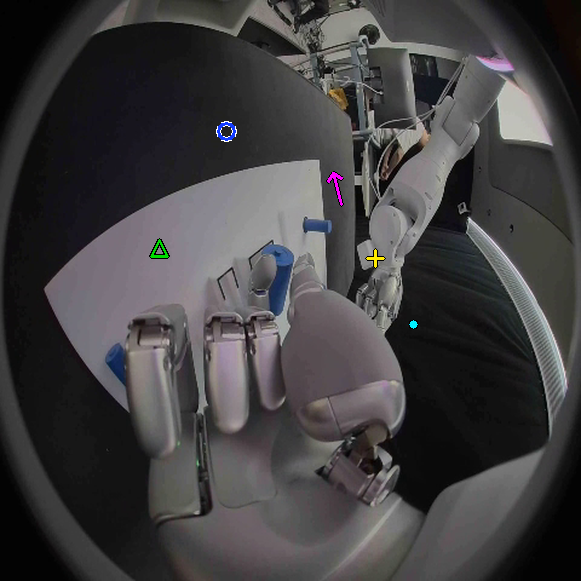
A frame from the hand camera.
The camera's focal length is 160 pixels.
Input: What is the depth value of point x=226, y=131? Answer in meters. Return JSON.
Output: {"result_m": 0.124}
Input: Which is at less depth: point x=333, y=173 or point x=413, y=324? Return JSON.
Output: {"result": "point x=333, y=173"}
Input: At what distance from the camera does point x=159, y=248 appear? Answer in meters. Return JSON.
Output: {"result_m": 0.096}
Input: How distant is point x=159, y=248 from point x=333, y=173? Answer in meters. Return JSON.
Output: {"result_m": 0.405}
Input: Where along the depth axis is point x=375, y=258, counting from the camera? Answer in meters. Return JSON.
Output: {"result_m": 0.325}
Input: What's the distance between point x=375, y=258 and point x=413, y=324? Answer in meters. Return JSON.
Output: {"result_m": 0.884}
